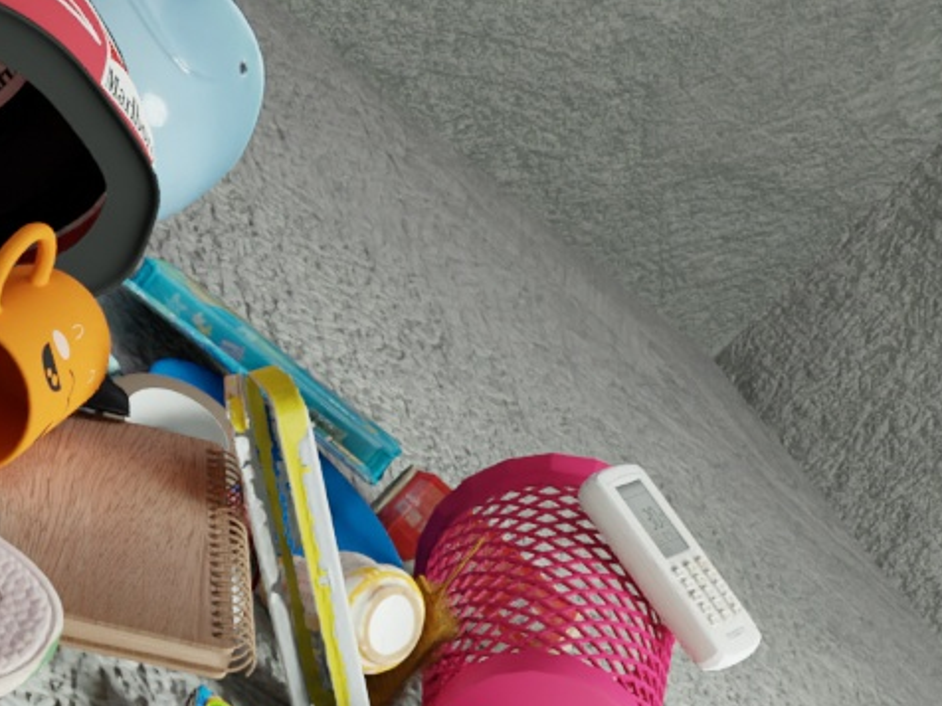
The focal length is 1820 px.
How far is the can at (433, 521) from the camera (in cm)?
130.3
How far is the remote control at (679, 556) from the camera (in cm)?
107.9
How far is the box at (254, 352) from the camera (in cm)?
126.4
